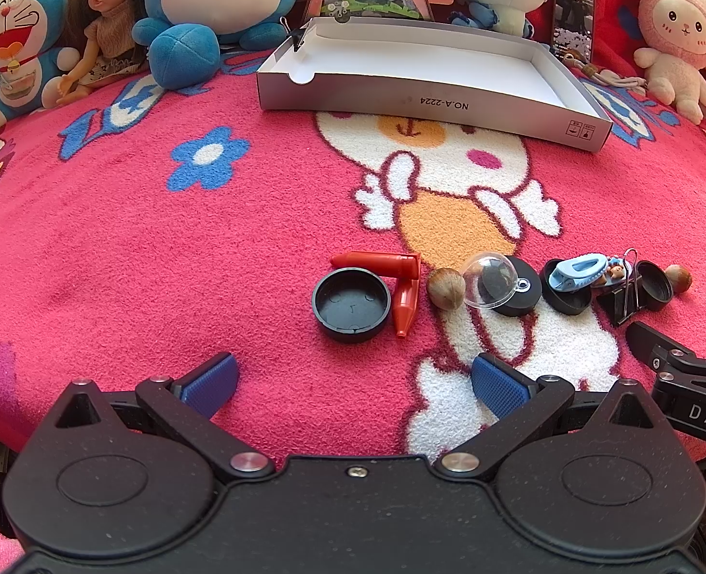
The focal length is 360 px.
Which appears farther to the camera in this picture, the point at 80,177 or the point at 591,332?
the point at 80,177

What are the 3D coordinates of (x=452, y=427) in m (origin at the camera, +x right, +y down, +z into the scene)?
(0.040, 0.057, 0.132)

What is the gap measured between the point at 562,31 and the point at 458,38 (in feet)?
0.71

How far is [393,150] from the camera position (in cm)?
23.1

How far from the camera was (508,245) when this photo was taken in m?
0.19

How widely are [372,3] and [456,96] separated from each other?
0.25m

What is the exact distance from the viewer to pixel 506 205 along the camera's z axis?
0.20 meters

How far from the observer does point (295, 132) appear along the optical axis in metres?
0.25

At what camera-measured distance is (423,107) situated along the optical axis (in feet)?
0.80

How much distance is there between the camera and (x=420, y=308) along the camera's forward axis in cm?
16.2

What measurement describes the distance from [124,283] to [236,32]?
359 millimetres

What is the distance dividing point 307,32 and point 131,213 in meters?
0.30

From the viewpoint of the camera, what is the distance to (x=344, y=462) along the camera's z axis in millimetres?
62

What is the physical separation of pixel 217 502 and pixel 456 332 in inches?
4.98

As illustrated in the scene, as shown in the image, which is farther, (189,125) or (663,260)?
(189,125)

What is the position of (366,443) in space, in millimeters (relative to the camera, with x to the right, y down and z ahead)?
(5, 60, 130)

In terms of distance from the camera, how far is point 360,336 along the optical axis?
0.15m

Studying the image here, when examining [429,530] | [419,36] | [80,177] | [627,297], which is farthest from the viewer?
[419,36]

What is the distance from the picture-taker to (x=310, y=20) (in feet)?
1.14

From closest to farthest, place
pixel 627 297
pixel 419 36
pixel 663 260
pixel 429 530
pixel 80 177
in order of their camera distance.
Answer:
pixel 429 530 → pixel 627 297 → pixel 663 260 → pixel 80 177 → pixel 419 36

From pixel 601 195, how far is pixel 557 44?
384 millimetres

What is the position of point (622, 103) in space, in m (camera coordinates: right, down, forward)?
(0.349, -0.232, 0.321)

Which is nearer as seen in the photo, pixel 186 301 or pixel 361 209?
pixel 186 301
